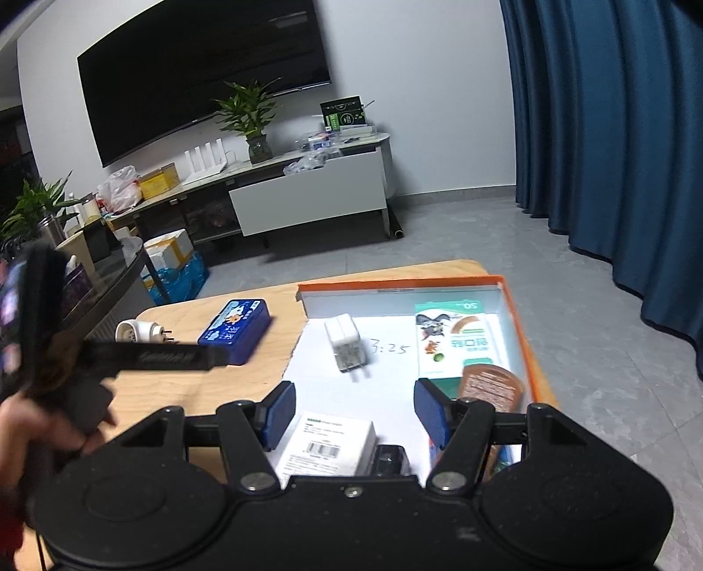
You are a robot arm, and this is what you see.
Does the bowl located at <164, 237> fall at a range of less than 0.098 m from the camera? I can't see the bowl here.
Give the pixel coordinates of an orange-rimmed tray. <515, 329>
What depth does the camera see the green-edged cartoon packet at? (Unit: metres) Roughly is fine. Looks like 0.27 m.
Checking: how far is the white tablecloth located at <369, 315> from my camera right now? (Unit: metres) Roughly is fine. I can't see the white tablecloth here.
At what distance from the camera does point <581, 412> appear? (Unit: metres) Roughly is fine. I'd estimate 0.58 m.
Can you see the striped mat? no
